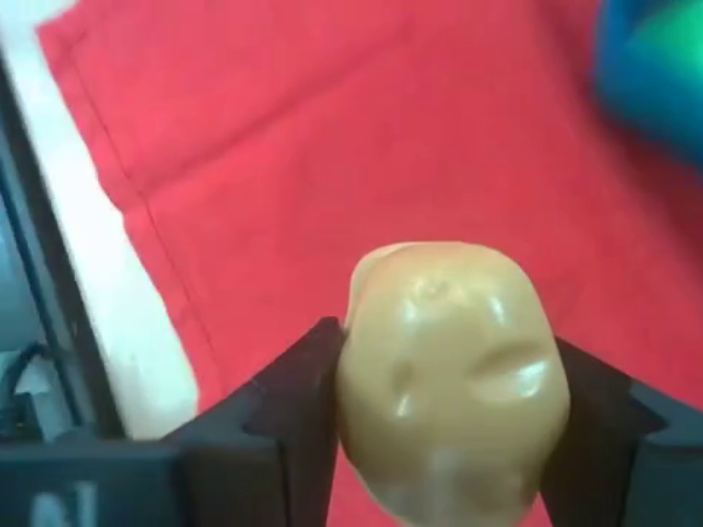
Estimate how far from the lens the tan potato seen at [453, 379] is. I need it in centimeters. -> 7.2 cm
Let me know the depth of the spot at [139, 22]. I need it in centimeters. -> 22.3 cm
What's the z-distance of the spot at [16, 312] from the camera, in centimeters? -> 24.0 cm
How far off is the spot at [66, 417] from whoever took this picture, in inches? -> 8.9 in
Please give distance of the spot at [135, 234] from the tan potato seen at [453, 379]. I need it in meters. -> 0.191 m
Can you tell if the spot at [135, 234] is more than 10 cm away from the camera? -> yes
